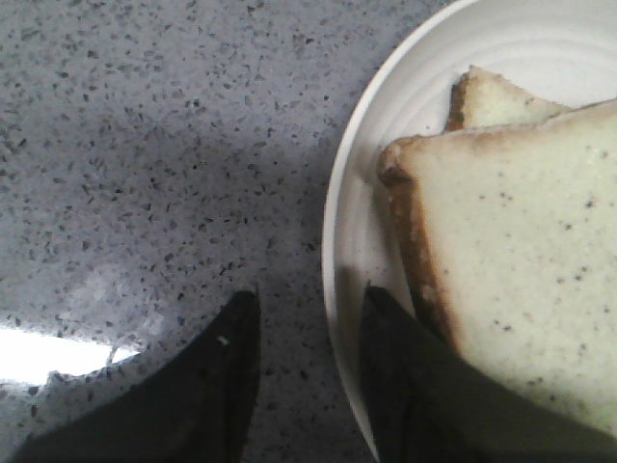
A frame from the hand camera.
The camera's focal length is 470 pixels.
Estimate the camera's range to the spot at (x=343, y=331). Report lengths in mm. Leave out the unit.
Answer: 135
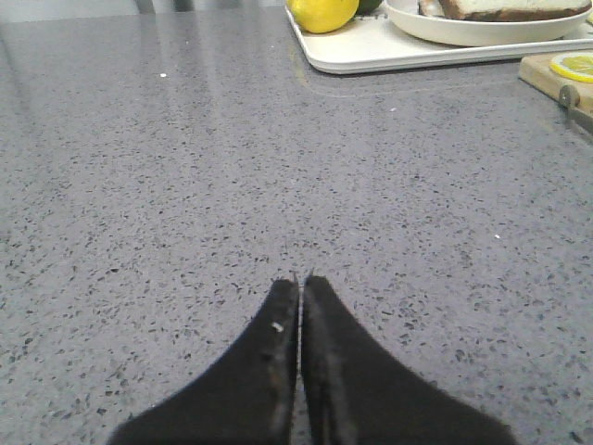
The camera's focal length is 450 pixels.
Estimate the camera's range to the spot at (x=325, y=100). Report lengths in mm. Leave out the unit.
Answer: 350
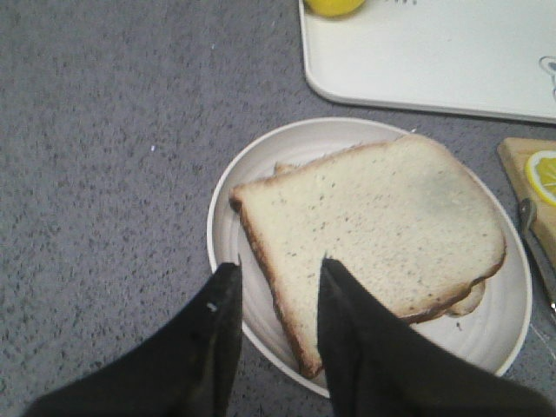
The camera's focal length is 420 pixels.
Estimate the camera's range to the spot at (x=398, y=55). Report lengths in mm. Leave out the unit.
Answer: 424
